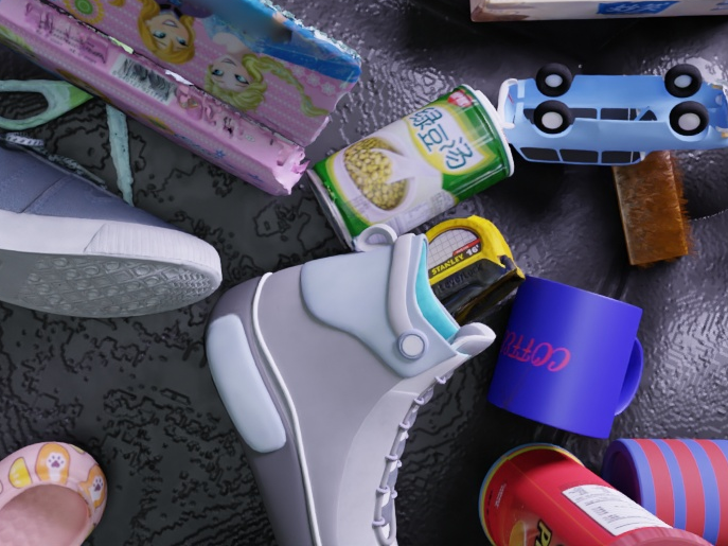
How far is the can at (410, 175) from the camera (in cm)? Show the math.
Opposite edges: (324, 212), (499, 120)
Real size across the view ≈ 12.7 cm
Size in the image = √((499 - 324)² + (212 - 120)²) = 198 px
Focal length ≈ 970 px
Depth = focal length × real size / size in the image = 970 × 12.7 / 198 = 62.2 cm
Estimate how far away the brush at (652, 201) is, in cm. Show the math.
Opposite edges: (648, 154), (668, 261)
Real size across the view ≈ 7.5 cm
Size in the image = √((668 - 648)² + (261 - 154)²) = 109 px
Depth = focal length × real size / size in the image = 970 × 7.5 / 109 = 66.7 cm
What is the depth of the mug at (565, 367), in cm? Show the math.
Opposite edges: (502, 340), (640, 379)
Real size across the view ≈ 9.3 cm
Size in the image = √((640 - 502)² + (379 - 340)²) = 143 px
Depth = focal length × real size / size in the image = 970 × 9.3 / 143 = 63.1 cm
